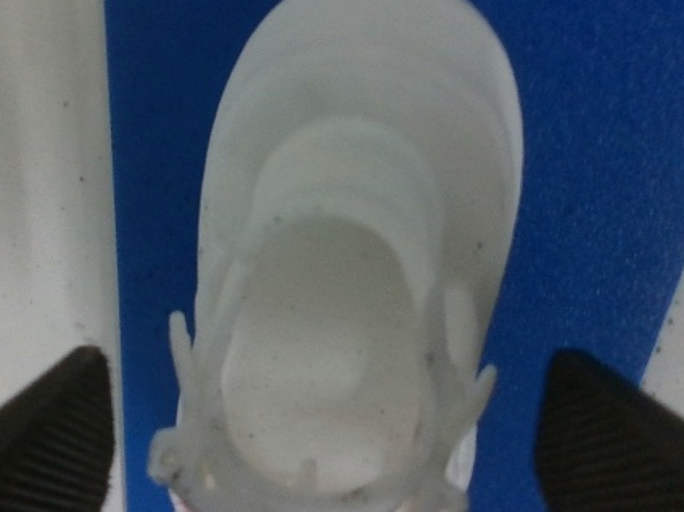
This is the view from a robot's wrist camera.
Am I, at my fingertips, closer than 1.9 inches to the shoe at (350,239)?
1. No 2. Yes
2
